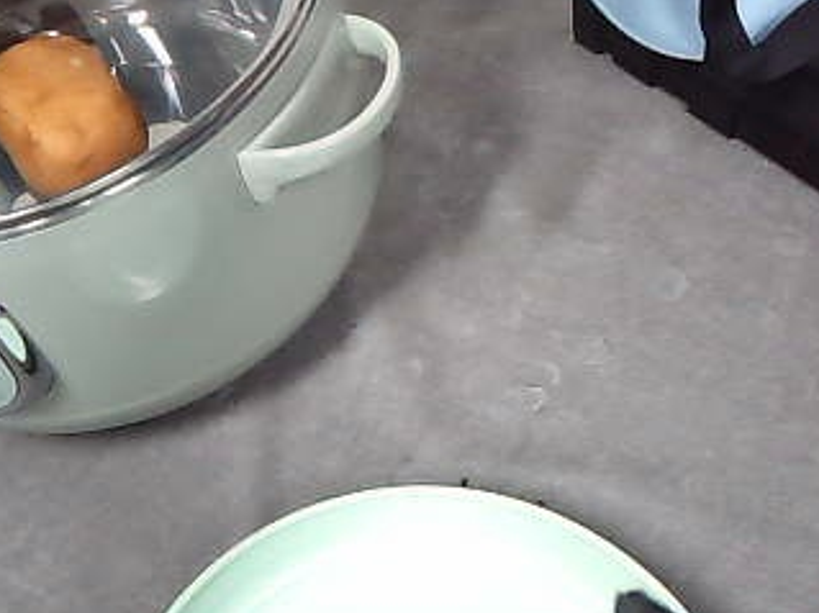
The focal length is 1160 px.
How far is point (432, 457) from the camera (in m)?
0.438
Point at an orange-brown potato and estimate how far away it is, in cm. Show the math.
Location: (60, 114)
Edges: (6, 147), (112, 75)
Span in the image = √((112 - 6)² + (147 - 75)²) = 128 px
Actual span ≈ 5.2 cm
Depth = focal length · actual span / span in the image = 1160 · 5.2 / 128 = 47.1 cm
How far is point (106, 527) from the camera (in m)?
0.454
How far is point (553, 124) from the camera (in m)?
0.519
